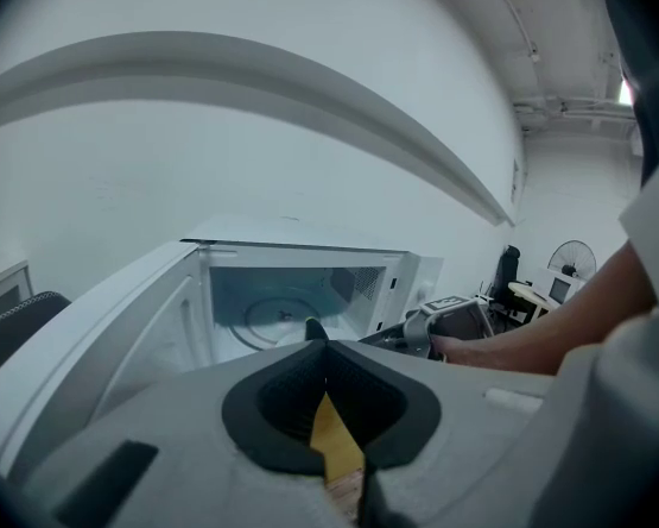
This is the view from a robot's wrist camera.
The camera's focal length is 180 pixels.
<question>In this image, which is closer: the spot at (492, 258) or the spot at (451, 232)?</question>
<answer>The spot at (451, 232)</answer>
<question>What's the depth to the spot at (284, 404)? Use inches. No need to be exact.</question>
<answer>3 inches</answer>
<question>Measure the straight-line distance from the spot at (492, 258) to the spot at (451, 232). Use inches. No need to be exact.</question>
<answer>69 inches</answer>
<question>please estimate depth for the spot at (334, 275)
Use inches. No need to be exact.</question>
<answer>20 inches</answer>
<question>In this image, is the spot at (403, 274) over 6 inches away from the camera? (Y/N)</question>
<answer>Y</answer>
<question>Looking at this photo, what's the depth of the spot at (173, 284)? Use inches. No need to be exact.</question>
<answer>4 inches</answer>
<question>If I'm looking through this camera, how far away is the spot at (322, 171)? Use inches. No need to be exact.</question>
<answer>25 inches</answer>
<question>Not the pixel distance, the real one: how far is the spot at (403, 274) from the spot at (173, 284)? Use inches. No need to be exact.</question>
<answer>14 inches</answer>
